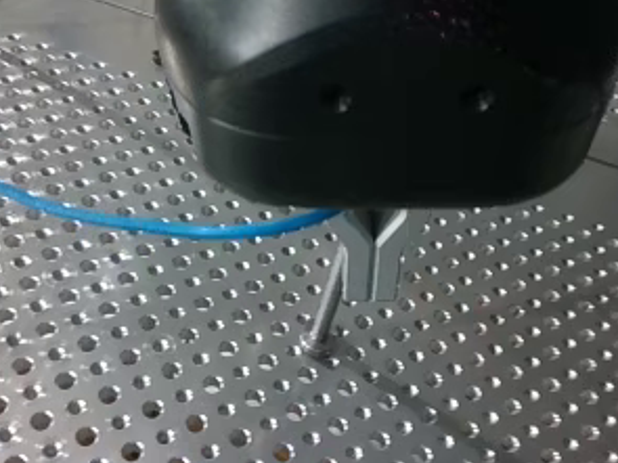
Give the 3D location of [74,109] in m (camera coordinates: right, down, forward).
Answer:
(-0.143, -0.074, 0.395)

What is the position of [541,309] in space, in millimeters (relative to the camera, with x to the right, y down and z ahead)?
(130, 43, 354)

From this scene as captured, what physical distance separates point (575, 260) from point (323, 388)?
185mm

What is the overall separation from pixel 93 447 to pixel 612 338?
0.893 feet

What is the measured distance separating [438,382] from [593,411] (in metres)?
0.08

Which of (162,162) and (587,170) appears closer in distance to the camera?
(162,162)

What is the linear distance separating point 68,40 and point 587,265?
0.37 metres

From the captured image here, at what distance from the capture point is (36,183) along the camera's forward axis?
0.35 meters

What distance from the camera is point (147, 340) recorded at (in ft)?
0.98

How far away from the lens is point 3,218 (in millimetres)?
333

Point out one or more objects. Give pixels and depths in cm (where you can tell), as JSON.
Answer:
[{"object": "thin post", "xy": [325, 315], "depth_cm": 29.3}, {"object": "blue cable", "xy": [80, 214]}]

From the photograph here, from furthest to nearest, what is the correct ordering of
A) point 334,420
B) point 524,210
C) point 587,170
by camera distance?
point 587,170 > point 524,210 > point 334,420

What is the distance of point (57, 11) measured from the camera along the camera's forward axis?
456mm

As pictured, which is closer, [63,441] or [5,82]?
[63,441]

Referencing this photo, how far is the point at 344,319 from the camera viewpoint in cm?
32.6

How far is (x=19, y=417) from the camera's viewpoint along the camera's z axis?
0.27 meters

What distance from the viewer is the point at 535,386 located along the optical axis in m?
0.32

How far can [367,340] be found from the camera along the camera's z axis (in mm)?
321
